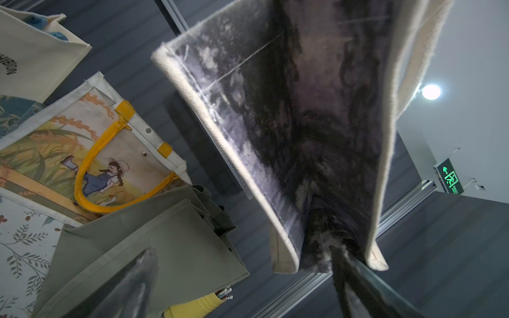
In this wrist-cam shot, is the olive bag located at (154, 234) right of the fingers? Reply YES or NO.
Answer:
NO
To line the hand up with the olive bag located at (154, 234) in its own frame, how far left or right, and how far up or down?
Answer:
left 15.6cm; down 15.4cm
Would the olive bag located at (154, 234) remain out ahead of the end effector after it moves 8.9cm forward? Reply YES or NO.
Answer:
YES
